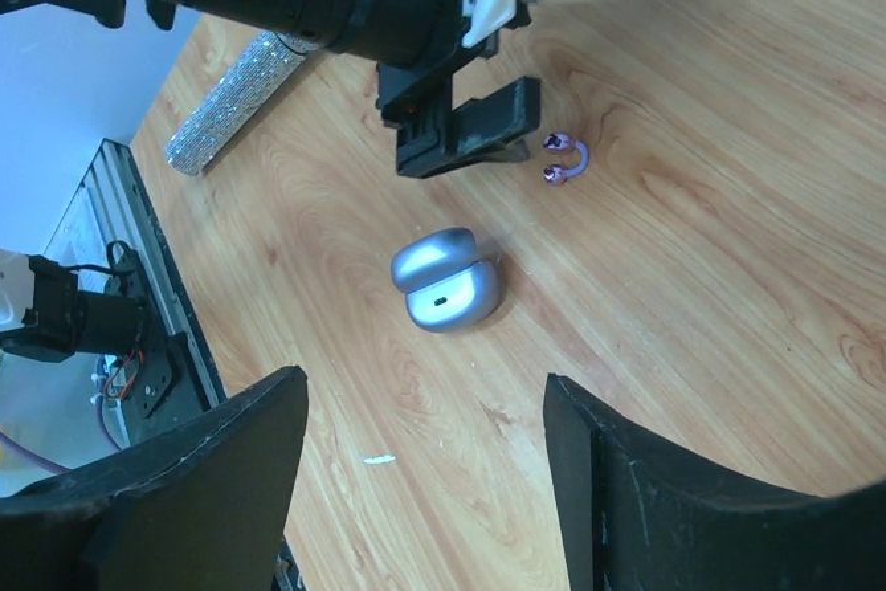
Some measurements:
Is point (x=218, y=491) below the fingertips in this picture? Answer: yes
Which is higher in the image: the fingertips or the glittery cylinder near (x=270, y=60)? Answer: the glittery cylinder near (x=270, y=60)
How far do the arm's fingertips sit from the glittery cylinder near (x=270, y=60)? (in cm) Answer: 43.0 centimeters
